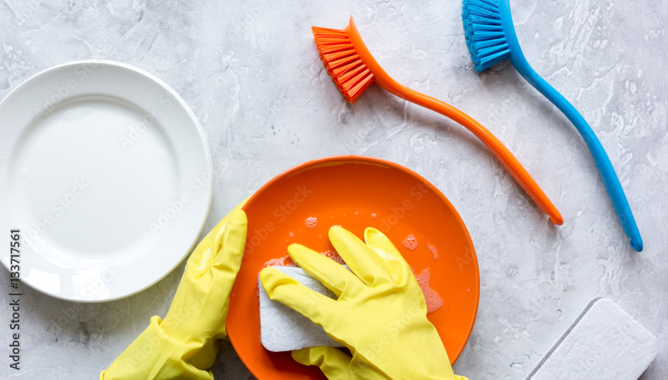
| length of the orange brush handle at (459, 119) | 9.8 in. |
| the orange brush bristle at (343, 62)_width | 1.2 in. |
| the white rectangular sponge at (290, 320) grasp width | 2.5 in. |
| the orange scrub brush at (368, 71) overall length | 10.5 in. |
